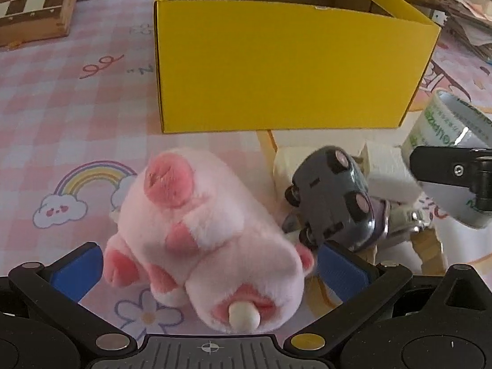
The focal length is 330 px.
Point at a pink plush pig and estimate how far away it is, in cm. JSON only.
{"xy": [206, 240], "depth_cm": 14.1}
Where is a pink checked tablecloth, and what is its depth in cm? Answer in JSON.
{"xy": [23, 124], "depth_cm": 28.6}
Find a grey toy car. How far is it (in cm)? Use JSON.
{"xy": [333, 200], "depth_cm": 15.7}
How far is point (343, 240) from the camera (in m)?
0.149
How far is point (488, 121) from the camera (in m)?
0.169
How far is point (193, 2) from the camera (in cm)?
19.8
